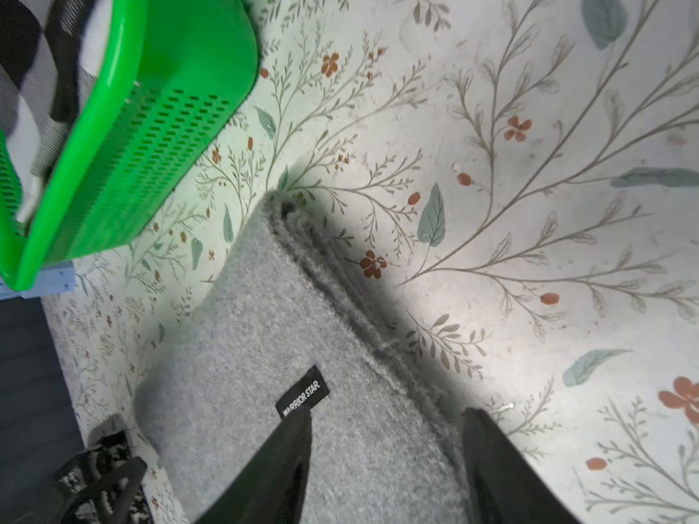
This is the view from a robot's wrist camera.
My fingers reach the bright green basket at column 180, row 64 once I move 0.128 m left, 0.106 m up and 0.141 m forward.
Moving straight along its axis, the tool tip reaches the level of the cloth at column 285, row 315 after 0.083 m.
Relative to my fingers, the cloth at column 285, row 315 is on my left.
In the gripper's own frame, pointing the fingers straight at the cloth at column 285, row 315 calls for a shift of 0.066 m left and 0.022 m down.
